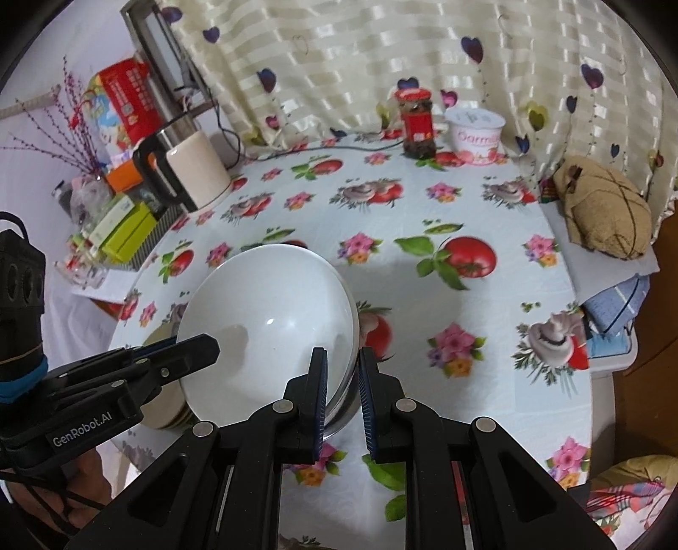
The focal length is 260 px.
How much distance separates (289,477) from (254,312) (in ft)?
0.53

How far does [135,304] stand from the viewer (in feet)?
1.36

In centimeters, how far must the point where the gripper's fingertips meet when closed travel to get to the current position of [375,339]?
13.1

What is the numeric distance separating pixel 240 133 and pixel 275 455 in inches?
27.08

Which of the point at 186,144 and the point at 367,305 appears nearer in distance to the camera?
the point at 367,305

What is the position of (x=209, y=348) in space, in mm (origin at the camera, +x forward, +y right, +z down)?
(135, -75, 35)

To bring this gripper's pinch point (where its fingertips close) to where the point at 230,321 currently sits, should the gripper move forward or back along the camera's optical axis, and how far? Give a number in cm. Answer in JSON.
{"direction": "forward", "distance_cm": 3.5}

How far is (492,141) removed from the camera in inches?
13.28

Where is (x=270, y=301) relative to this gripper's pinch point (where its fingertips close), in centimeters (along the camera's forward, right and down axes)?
(3.9, -4.6, -2.7)

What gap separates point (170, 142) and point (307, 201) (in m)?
0.34

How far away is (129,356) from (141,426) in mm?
245

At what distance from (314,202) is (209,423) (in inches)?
15.79

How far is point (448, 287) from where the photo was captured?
265 millimetres

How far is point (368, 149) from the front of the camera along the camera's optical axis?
19.57 inches

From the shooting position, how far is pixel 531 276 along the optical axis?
24.1 cm

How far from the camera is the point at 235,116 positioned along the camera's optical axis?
0.49m

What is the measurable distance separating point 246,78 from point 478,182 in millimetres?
571

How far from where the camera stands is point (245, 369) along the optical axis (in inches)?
6.41

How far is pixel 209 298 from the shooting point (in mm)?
155

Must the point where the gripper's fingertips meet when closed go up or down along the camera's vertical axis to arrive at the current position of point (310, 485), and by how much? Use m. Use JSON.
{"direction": "down", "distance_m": 0.141}

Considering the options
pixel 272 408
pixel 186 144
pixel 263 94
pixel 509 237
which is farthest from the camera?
pixel 263 94

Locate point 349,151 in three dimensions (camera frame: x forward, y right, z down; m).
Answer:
(0.518, 0.024, -0.301)

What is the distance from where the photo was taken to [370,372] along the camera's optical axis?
0.10m

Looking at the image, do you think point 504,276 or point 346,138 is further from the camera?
point 346,138

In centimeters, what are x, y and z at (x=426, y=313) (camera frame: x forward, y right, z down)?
(25.5, 9.0, 2.6)

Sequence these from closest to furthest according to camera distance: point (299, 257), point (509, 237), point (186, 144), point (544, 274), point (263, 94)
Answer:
point (299, 257) < point (544, 274) < point (509, 237) < point (186, 144) < point (263, 94)

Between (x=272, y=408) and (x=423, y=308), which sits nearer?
(x=272, y=408)
